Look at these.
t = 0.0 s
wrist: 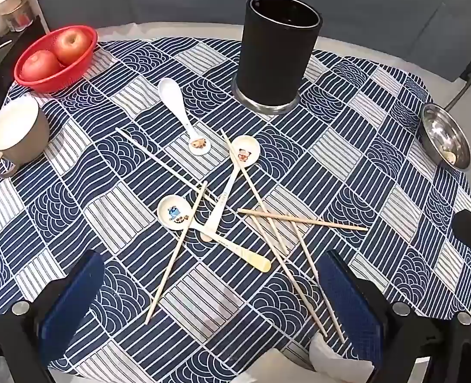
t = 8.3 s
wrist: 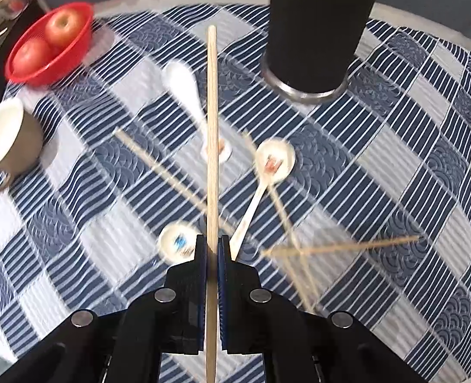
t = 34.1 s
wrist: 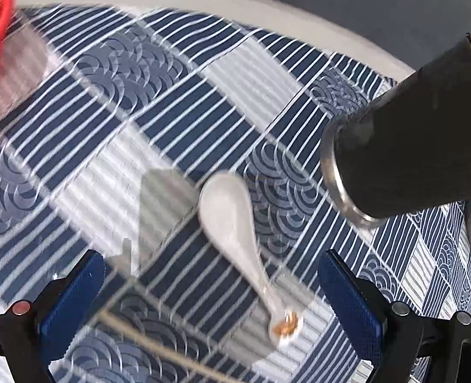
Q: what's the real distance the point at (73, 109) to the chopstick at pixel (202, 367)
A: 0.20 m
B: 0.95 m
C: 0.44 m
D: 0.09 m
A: A: 0.20 m
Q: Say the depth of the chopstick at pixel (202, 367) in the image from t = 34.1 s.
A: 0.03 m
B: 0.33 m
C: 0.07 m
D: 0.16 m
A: D: 0.16 m
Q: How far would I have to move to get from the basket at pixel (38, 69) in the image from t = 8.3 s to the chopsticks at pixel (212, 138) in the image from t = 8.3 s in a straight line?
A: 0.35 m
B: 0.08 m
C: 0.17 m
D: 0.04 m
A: A: 0.35 m
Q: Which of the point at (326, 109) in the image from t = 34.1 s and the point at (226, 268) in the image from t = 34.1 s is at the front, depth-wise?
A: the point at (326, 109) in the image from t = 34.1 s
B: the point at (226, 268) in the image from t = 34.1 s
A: B: the point at (226, 268) in the image from t = 34.1 s
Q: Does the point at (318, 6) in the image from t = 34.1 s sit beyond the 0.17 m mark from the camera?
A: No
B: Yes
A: B: Yes
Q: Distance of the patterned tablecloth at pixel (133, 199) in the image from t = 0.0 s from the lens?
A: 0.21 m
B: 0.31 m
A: B: 0.31 m
